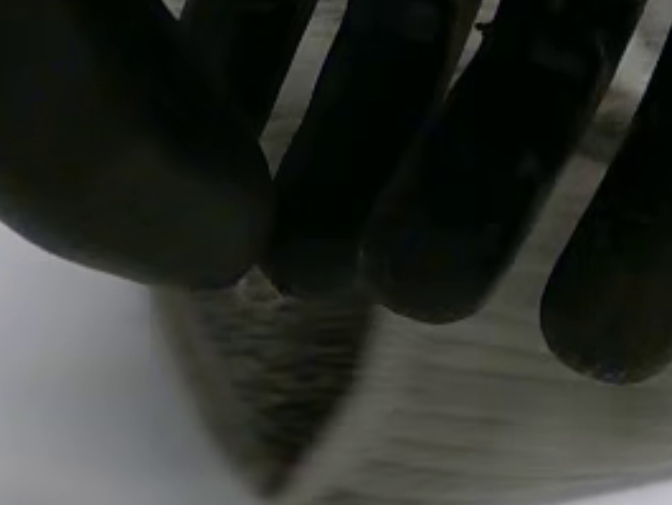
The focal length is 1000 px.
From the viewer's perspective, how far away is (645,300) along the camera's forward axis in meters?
0.109

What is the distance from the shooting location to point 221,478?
0.154 m

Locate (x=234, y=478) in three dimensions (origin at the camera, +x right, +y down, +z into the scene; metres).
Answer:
(-0.016, 0.036, 0.155)

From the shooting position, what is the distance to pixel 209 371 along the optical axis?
0.161 metres

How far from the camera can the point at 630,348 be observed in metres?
0.109

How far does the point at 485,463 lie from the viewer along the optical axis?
0.173 metres

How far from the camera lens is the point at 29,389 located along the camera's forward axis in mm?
151

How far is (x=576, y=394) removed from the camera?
0.188 metres

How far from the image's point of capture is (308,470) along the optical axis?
0.158 metres

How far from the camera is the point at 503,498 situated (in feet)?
0.564
